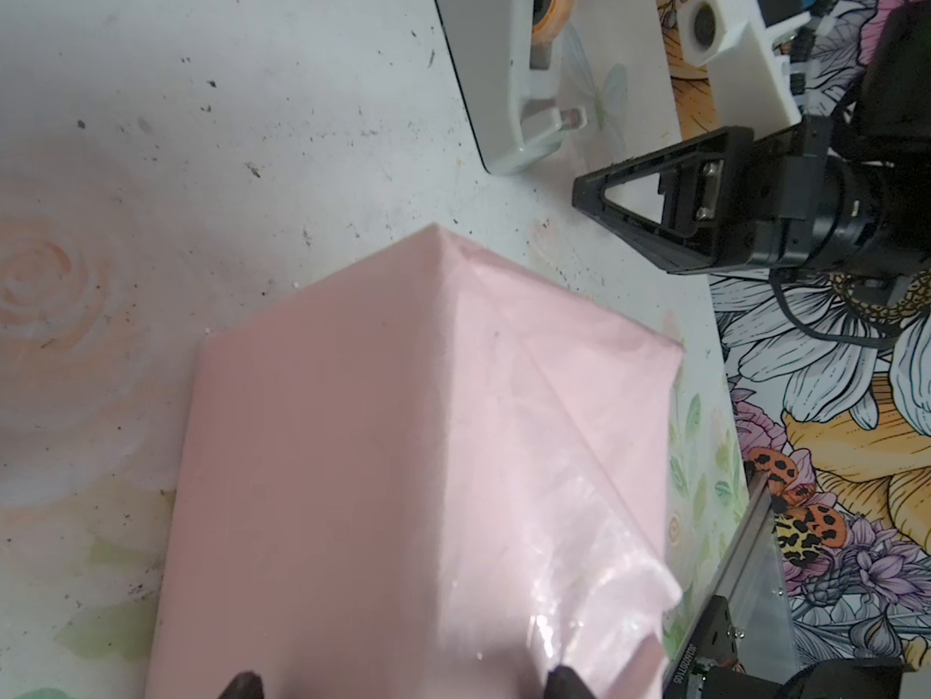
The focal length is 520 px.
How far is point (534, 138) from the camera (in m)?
0.280
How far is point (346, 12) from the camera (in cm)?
23.8
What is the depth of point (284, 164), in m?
0.212
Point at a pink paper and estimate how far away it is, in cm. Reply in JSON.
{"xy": [416, 542], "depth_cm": 8.4}
